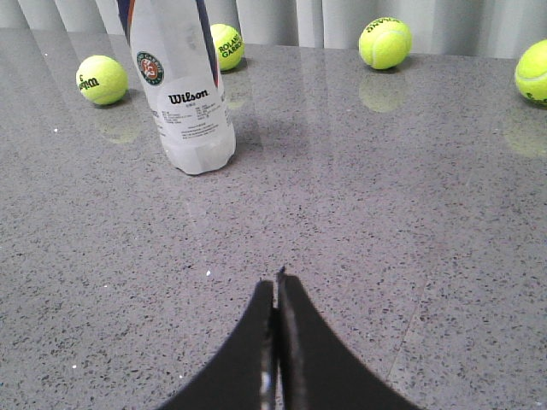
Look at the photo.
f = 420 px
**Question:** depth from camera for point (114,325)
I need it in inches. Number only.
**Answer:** 11.6

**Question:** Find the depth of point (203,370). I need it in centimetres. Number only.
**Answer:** 7.3

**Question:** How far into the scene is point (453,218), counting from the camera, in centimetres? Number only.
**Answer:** 34.0

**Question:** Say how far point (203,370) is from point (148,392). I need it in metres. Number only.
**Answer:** 0.209

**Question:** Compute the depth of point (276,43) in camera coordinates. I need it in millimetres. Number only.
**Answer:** 751

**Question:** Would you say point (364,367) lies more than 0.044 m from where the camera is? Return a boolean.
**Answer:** True

